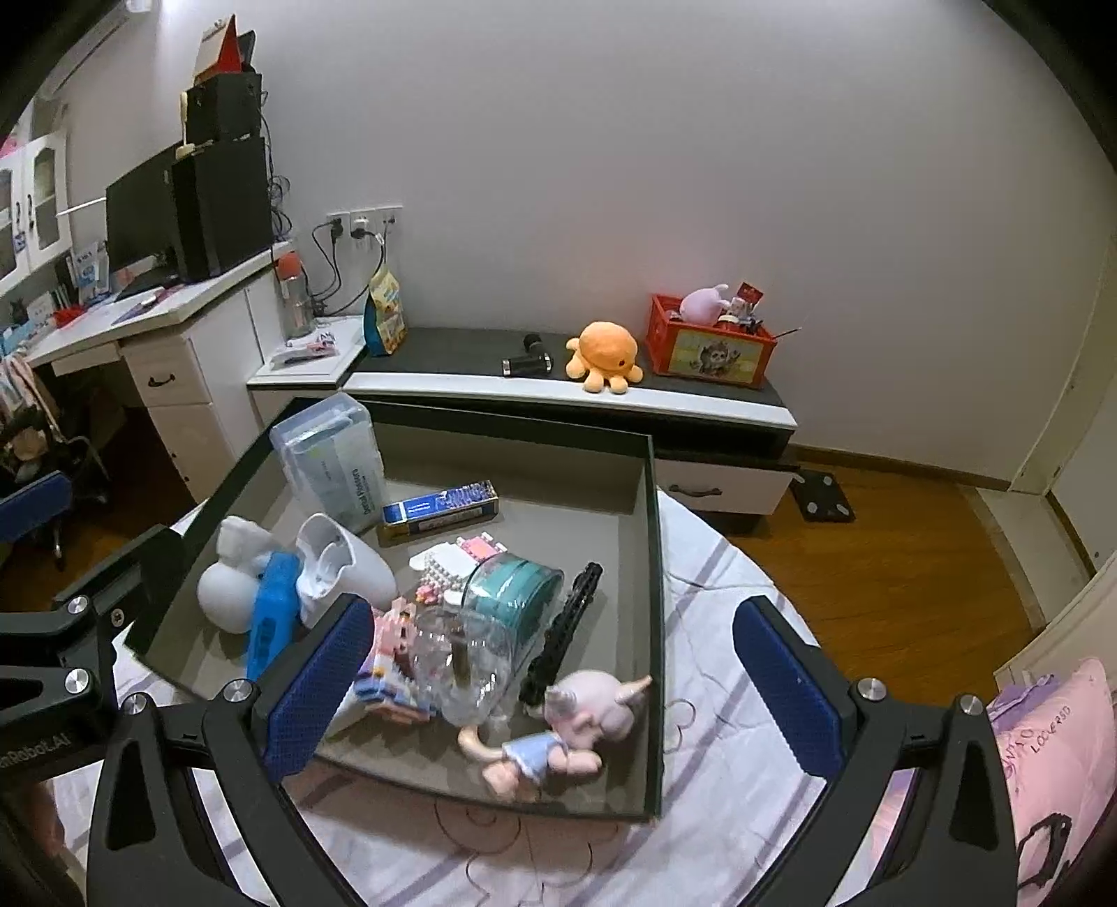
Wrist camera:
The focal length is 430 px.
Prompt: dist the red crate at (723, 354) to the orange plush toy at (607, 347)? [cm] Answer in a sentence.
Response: The direct distance between the red crate at (723, 354) and the orange plush toy at (607, 347) works out to 33.8 centimetres.

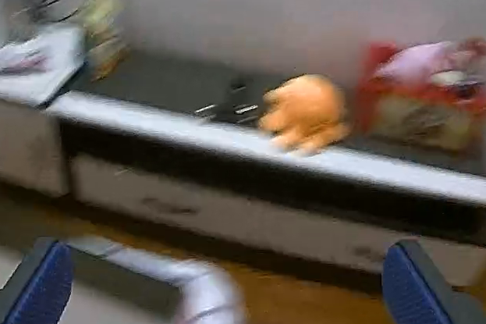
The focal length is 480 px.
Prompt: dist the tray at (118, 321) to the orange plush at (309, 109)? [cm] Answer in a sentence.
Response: The direct distance between the tray at (118, 321) and the orange plush at (309, 109) works out to 77.9 centimetres.

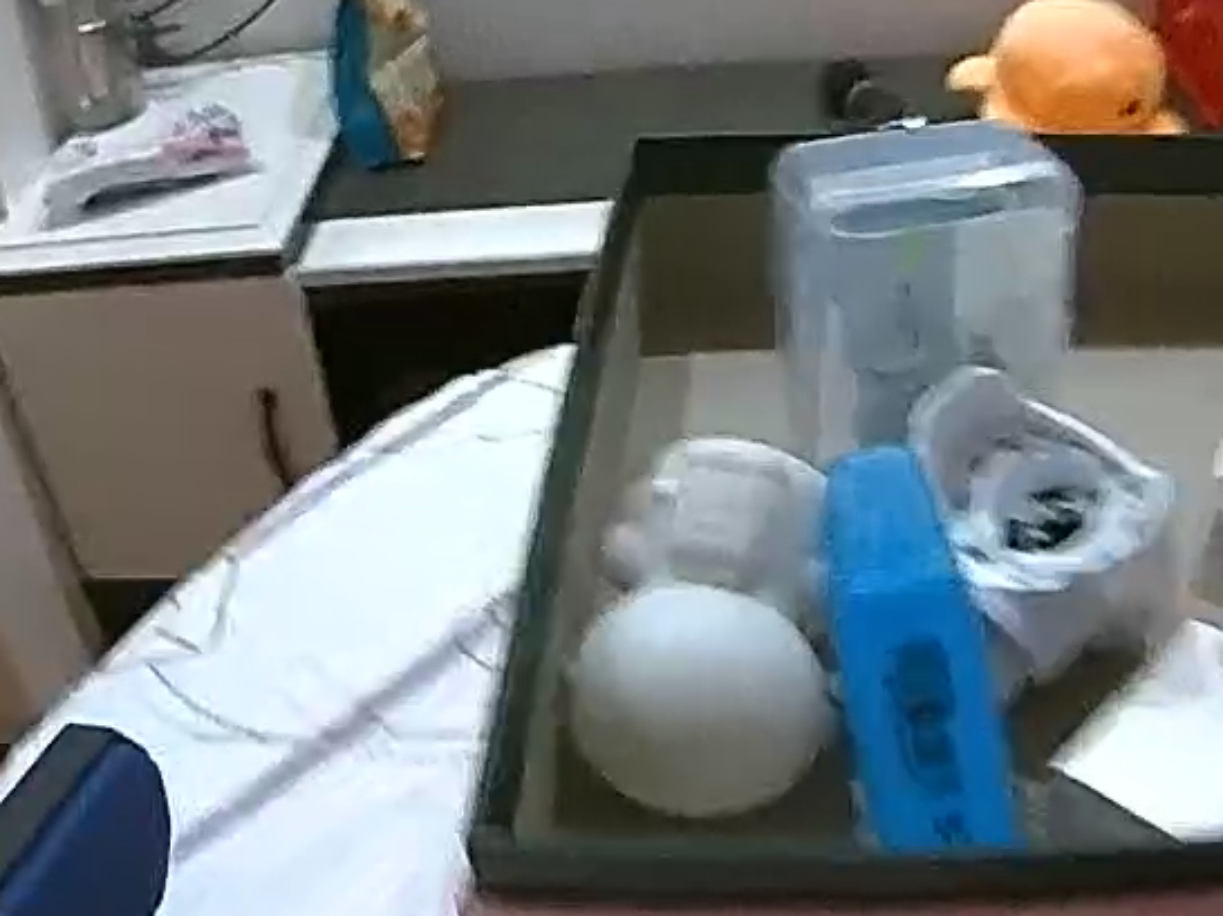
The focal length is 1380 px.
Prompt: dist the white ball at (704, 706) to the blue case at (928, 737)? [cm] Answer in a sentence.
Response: The direct distance between the white ball at (704, 706) and the blue case at (928, 737) works out to 4.0 centimetres.

